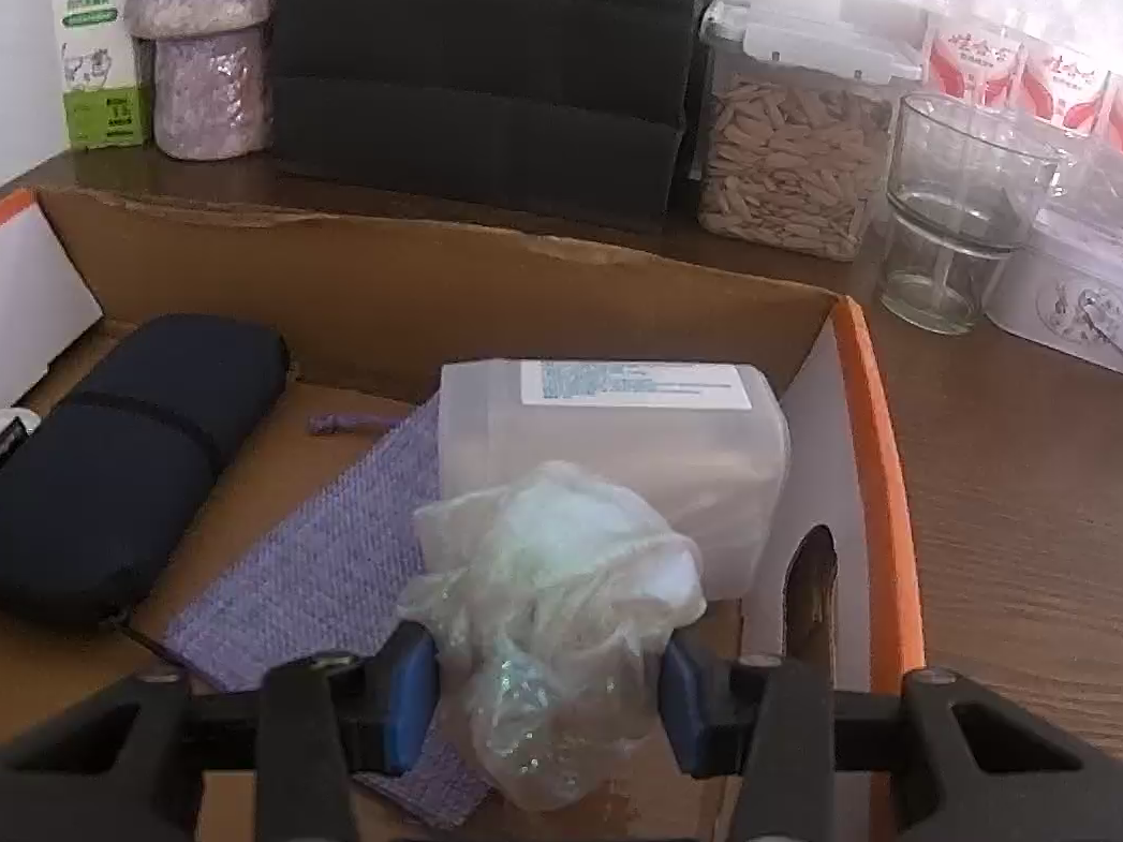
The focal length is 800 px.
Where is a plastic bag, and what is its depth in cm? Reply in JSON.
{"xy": [553, 597], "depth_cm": 11.8}
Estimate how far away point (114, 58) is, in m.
0.488
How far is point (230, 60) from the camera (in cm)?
46.5
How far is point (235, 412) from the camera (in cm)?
25.1
